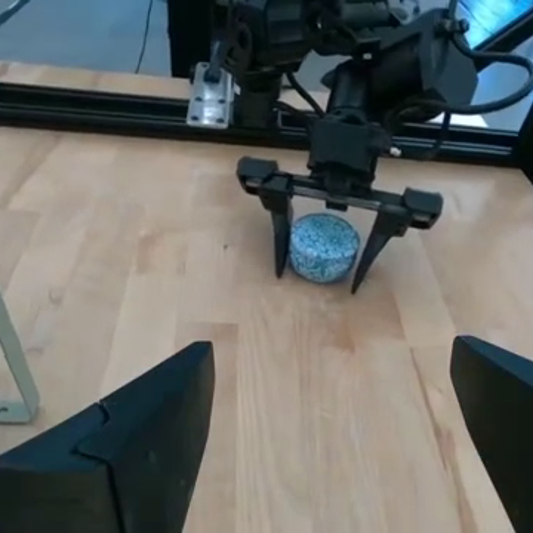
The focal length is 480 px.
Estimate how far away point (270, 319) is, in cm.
39.5
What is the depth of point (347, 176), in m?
0.412
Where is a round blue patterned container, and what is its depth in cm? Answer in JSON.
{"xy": [324, 246], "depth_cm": 42.8}
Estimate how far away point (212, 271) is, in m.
0.425
